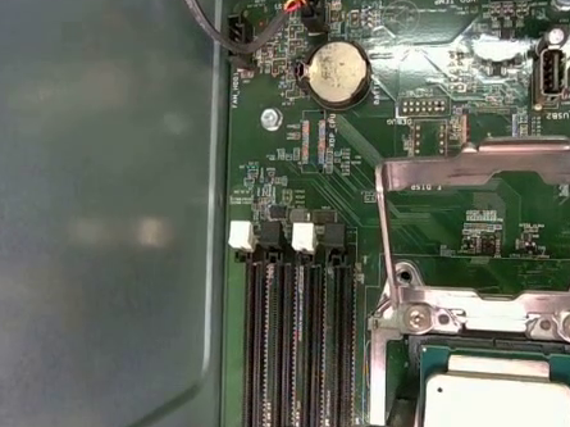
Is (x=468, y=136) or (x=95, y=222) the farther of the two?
(x=468, y=136)

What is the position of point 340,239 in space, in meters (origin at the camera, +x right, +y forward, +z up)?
(0.017, 0.156, -0.008)

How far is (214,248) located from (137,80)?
62mm

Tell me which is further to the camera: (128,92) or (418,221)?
(418,221)

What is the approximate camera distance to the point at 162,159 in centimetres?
14.9

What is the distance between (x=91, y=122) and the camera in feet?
0.399

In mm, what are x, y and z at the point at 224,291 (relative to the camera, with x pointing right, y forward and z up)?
(-20, 177, -27)

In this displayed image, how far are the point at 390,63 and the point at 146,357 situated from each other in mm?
116

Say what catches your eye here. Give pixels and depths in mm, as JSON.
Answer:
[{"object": "coin battery", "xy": [340, 73], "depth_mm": 164}]

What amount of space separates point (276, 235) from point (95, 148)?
59 millimetres

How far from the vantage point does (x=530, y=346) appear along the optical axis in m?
0.146

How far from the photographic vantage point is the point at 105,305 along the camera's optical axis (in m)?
0.126

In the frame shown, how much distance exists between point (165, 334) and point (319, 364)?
0.166 feet

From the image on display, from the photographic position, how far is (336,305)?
0.165 meters

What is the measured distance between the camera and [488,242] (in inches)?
6.00

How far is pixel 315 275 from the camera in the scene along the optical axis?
0.166 m

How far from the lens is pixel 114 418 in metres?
0.129

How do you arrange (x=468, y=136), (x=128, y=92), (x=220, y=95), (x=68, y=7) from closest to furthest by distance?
1. (x=68, y=7)
2. (x=128, y=92)
3. (x=468, y=136)
4. (x=220, y=95)
